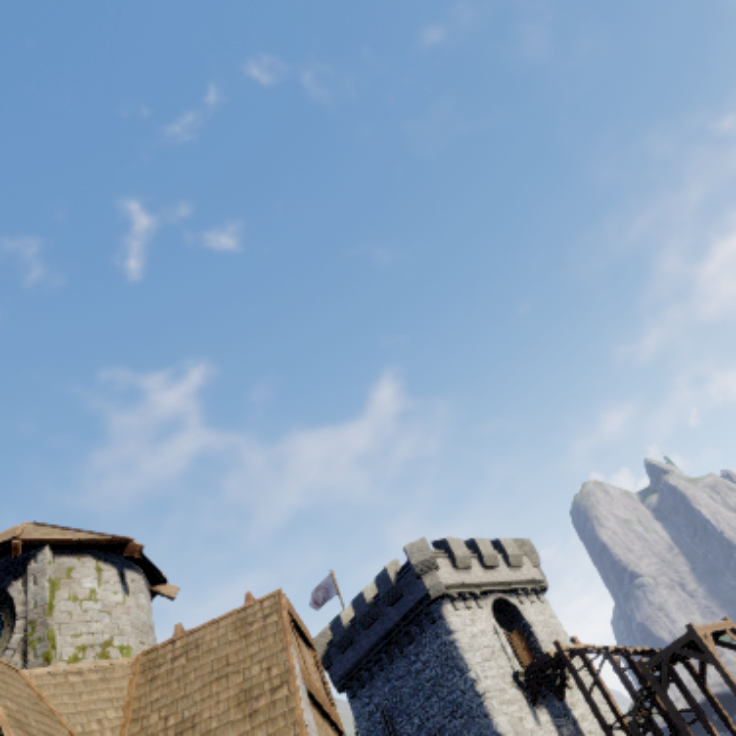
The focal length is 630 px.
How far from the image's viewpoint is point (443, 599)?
1425 inches

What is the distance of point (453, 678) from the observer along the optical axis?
34513 mm

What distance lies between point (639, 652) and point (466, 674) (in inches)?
336

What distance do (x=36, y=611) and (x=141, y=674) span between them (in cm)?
255

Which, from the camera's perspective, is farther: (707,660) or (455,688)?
(455,688)

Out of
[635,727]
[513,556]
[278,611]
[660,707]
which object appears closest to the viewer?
[278,611]

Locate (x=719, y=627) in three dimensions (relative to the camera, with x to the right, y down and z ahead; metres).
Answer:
(15.84, 11.81, 29.71)

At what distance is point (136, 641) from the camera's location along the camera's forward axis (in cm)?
1419

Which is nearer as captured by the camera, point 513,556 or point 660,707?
point 660,707

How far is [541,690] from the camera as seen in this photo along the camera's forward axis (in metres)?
35.4

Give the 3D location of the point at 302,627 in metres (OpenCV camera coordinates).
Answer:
(-1.44, 5.75, 14.42)

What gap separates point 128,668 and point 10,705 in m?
3.44

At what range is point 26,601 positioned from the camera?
13.2 meters

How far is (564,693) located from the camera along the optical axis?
36.1 meters

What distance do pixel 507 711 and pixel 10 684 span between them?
28.5 meters

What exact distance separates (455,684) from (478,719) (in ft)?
6.38

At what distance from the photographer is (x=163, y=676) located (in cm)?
1221

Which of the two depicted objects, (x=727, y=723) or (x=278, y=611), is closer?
(x=278, y=611)

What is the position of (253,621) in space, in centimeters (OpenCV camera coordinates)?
(-223, 499, 1280)

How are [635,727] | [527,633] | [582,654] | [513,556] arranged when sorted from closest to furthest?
[635,727]
[582,654]
[527,633]
[513,556]

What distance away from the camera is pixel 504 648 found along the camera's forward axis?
36074 mm

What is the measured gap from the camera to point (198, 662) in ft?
40.1

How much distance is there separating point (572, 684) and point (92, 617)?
1262 inches
